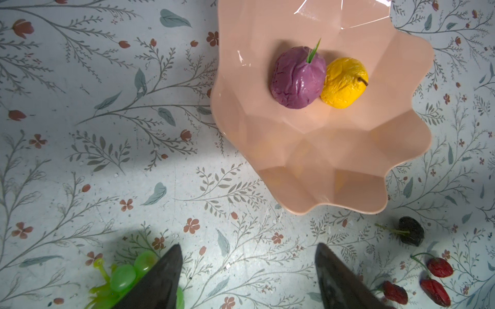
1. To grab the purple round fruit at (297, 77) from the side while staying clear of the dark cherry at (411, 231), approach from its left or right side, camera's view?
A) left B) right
A
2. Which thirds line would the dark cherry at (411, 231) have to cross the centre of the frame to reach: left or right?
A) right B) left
B
